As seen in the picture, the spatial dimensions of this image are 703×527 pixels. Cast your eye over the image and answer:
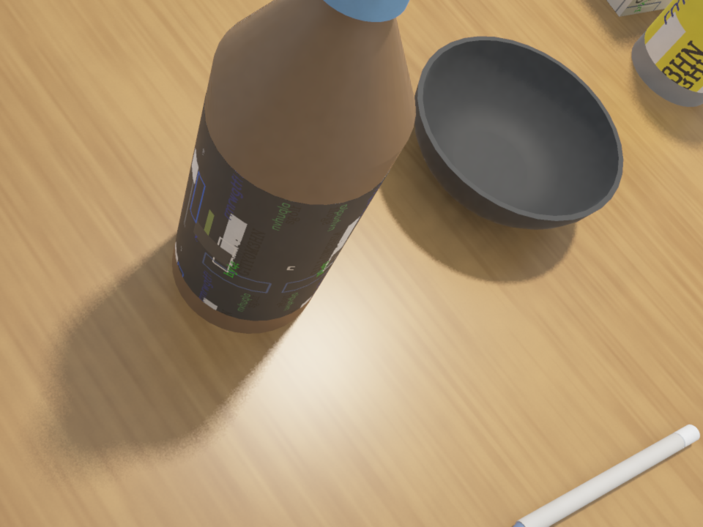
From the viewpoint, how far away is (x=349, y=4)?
19.4cm

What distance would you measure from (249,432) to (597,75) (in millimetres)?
350

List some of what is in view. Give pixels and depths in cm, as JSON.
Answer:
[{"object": "bowl", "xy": [515, 134], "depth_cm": 44.4}]

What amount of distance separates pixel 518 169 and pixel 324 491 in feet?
0.734

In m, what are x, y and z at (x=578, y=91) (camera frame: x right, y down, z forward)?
(0.133, -0.101, 0.428)

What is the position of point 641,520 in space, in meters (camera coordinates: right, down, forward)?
(0.140, 0.124, 0.352)

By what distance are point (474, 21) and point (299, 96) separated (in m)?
0.314

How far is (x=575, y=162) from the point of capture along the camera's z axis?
1.410ft

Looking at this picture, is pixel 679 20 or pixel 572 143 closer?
pixel 572 143

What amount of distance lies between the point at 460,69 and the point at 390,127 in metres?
0.214

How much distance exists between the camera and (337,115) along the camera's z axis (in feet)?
0.712

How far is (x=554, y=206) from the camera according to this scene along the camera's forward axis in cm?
41.5

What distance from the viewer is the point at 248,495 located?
30.1 cm

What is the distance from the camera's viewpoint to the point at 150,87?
1.256 ft

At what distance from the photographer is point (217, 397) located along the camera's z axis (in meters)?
0.316

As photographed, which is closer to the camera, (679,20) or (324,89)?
(324,89)

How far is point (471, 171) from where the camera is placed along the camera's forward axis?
0.419 m

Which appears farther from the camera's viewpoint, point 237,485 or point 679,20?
point 679,20
